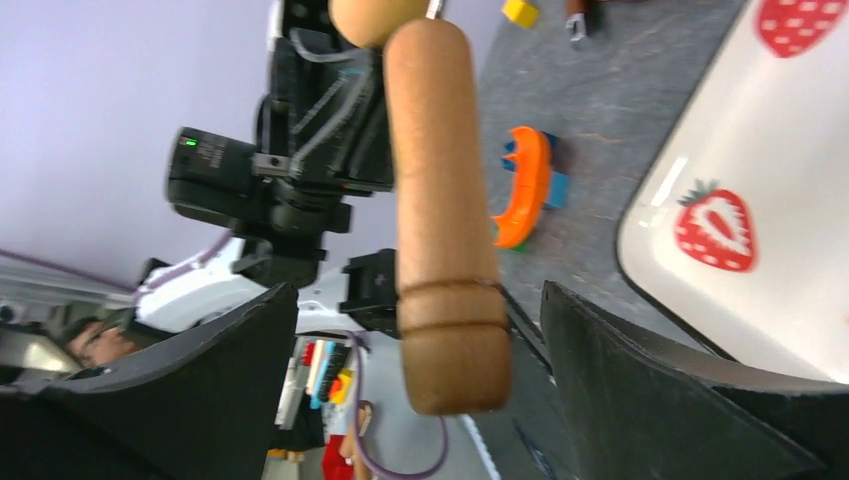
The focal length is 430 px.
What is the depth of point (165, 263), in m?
0.493
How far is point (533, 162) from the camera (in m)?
0.414
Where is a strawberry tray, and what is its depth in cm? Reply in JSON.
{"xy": [732, 247], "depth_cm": 25.9}
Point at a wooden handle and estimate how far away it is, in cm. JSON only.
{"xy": [452, 317], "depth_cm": 10.3}
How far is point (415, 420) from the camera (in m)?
0.596
